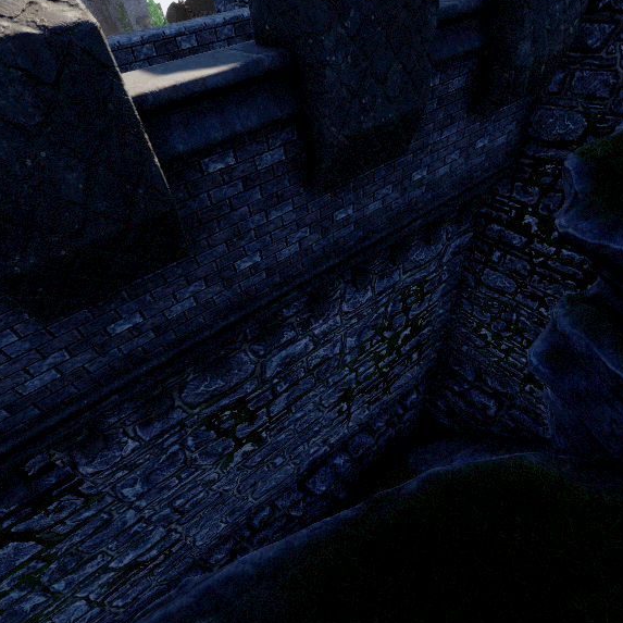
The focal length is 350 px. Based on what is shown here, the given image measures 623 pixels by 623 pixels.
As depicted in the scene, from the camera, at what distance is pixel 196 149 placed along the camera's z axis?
308 centimetres

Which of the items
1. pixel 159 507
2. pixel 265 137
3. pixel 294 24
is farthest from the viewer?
pixel 159 507

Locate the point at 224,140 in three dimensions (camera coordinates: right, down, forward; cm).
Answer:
(-80, -156, 319)

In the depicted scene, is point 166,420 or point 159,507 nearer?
point 166,420

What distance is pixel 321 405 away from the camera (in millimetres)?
8594

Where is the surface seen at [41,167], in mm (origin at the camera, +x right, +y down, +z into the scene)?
(-1690, -897, 2163)

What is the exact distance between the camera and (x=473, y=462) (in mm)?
3919

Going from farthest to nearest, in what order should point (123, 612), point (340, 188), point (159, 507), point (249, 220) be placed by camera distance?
point (123, 612) → point (159, 507) → point (340, 188) → point (249, 220)

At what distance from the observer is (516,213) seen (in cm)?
742

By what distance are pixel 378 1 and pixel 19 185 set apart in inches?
121

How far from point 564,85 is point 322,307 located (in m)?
5.33

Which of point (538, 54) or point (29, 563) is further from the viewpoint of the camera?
point (29, 563)

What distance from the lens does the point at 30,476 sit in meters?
4.56

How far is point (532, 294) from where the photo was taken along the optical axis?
8055 mm

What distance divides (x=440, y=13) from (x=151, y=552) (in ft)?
34.7

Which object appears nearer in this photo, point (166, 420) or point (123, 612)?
point (166, 420)

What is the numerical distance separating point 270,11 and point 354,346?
20.1 feet

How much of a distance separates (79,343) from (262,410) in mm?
4244

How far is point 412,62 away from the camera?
346cm

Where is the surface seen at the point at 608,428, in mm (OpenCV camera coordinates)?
(2939, 1166, 3481)

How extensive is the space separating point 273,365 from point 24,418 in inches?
147

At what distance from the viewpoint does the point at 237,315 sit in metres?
4.50

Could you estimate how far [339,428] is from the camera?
400 inches
